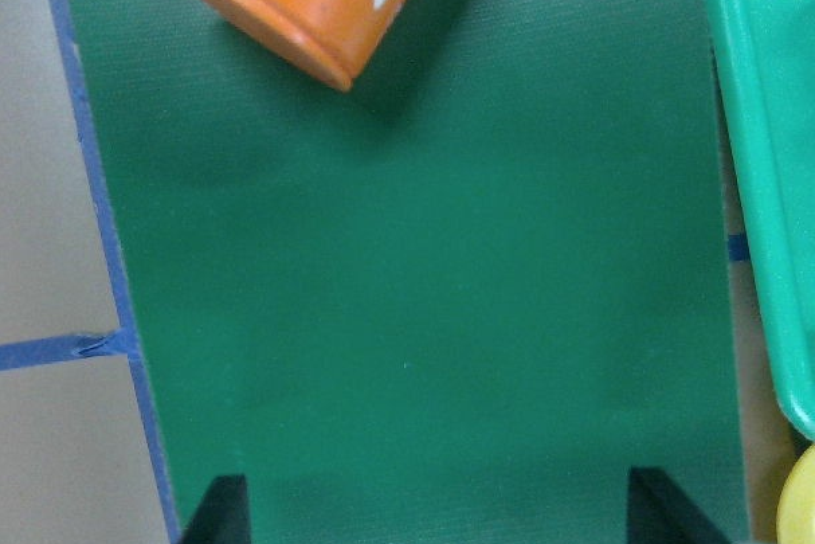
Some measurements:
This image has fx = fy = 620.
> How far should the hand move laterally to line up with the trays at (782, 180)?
Right 12.1 cm.
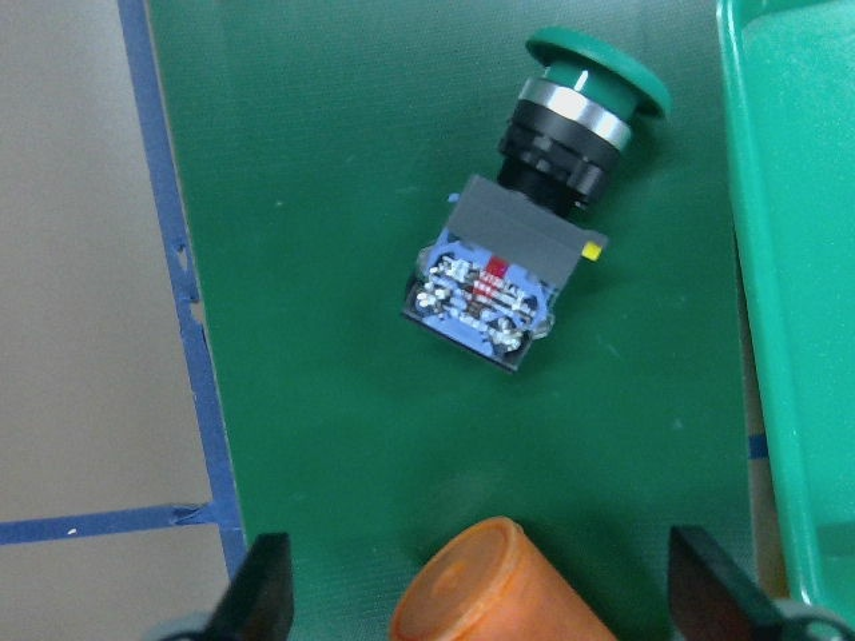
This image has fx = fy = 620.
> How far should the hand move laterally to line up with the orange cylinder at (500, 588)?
Right 0.5 cm.
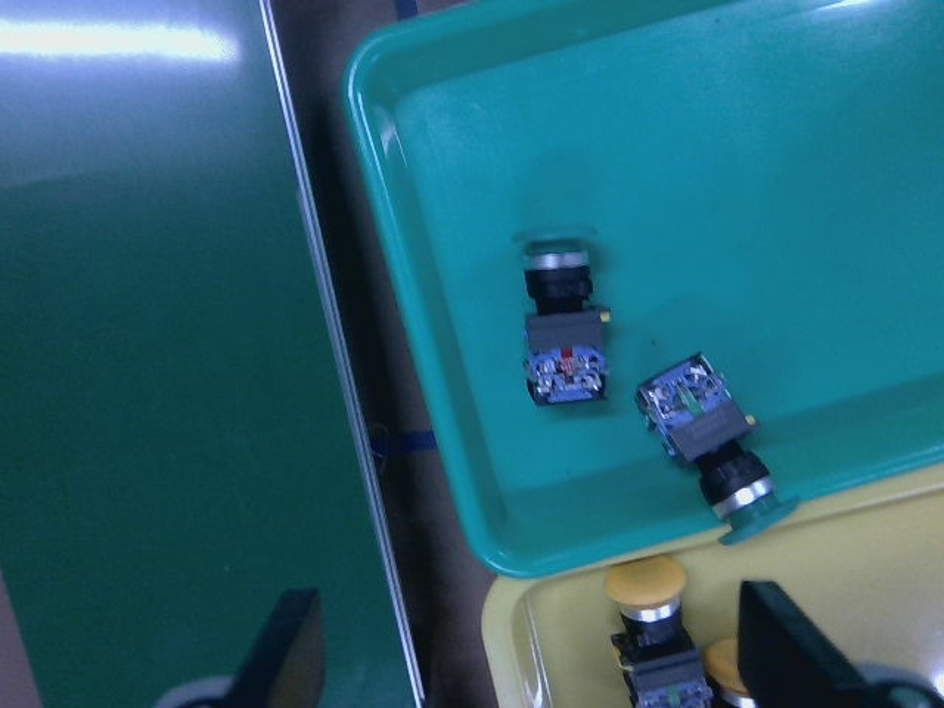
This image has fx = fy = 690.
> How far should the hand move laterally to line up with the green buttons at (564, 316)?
Right 2.7 cm.
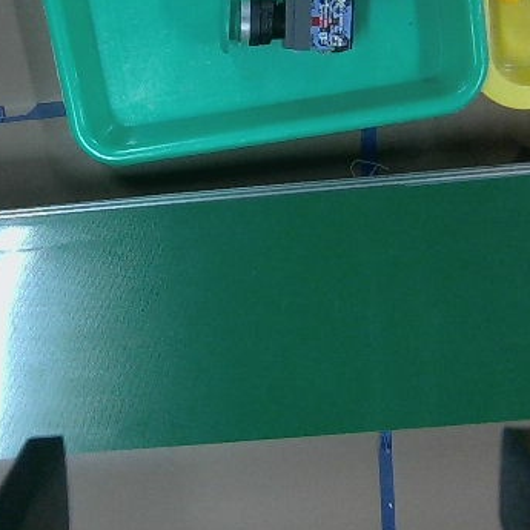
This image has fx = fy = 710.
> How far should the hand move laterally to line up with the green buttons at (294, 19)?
Right 2.7 cm.
